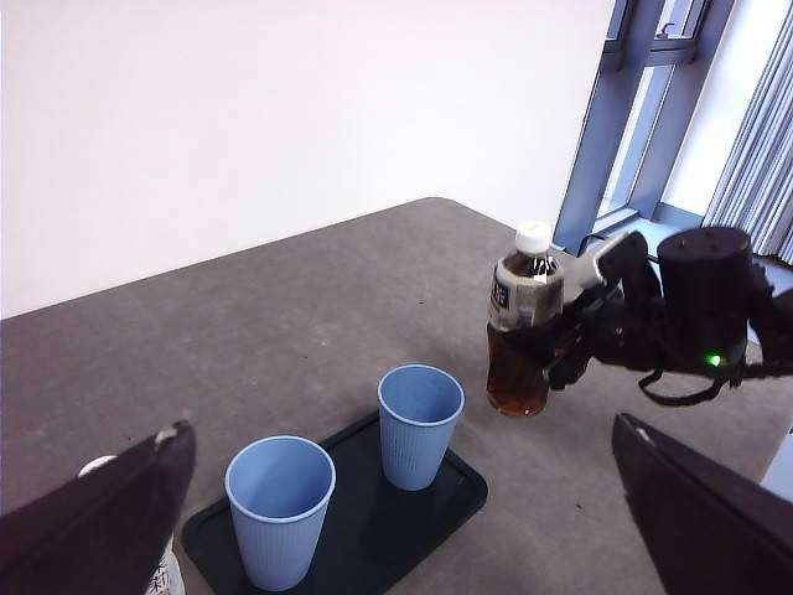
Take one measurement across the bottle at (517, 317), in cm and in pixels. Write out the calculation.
True size ≈ 5.8 cm
Edge pixels: (490, 314), (546, 321)
Size in the image = √((546 - 490)² + (321 - 314)²) = 56 px
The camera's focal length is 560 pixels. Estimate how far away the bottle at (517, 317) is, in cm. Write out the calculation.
Distance from the camera = focal length · true size / size in the image = 560 · 5.8 / 56 = 58.0 cm
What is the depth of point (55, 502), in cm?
8.8
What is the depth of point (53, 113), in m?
0.662
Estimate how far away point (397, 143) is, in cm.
110.3
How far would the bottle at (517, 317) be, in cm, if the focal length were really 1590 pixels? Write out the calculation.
Distance from the camera = focal length · true size / size in the image = 1590 · 5.8 / 56 = 164.7 cm
